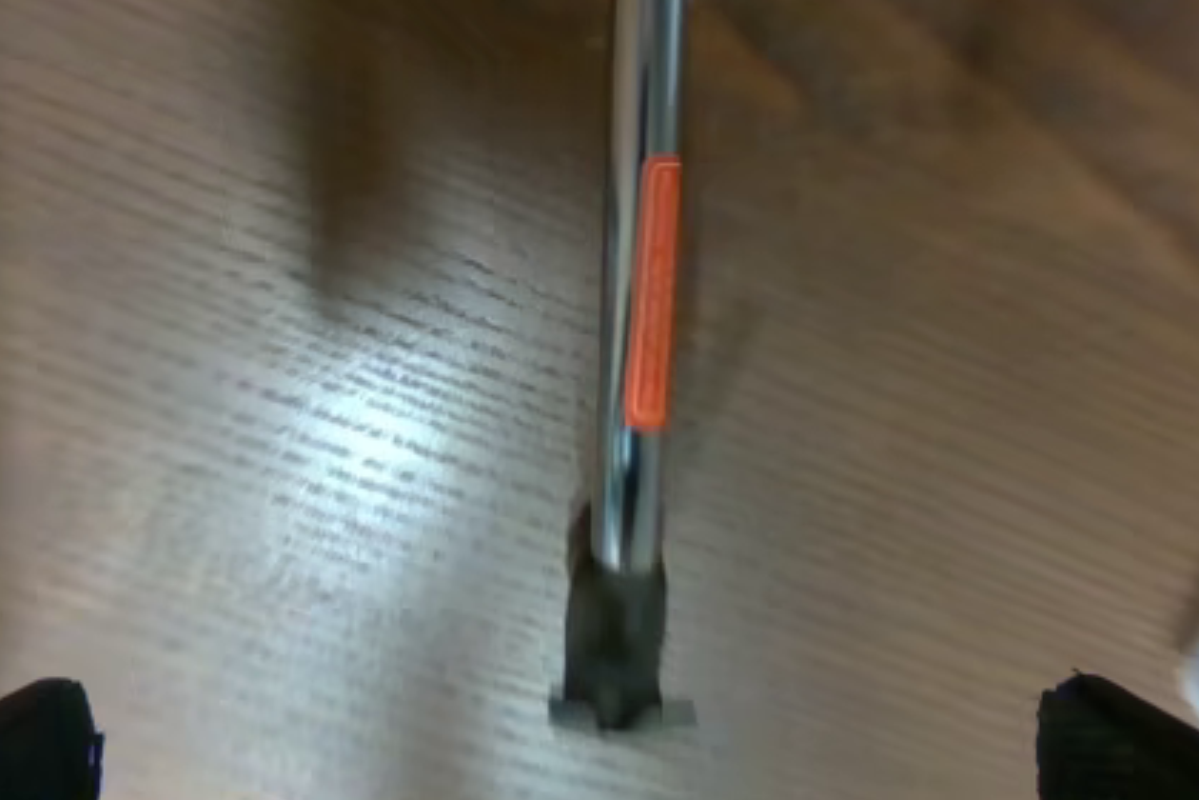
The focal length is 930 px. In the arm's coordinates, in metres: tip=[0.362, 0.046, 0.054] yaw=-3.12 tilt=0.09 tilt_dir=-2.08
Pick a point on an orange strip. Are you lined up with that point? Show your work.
Orange strip: at (658, 224)
Spot straight below the gripper: (568, 446)
Gap right in the picture ≈ 0.014 m
Gap up in the picture ≈ 0.040 m
Picture right, in the arm's axes = (cos(yaw), sin(yaw)) = (cos(-3.12), sin(-3.12)) = (-1.000, -0.022)
Picture up, in the arm's axes = (-sin(yaw), cos(yaw)) = (0.022, -1.000)
Move = gap right × picture right + gap up × picture up = 0.014 × (-1.000, -0.022) + 0.040 × (0.022, -1.000) = (-0.013, -0.040) m
Target = tip + move = (0.362, 0.046) + (-0.013, -0.040) = (0.349, 0.006) m
Length of the move = √((-0.013)² + (-0.040)²) = 0.042 m
Lined up (within 0.02 m)? 0.042 ≥ 0.02, so no
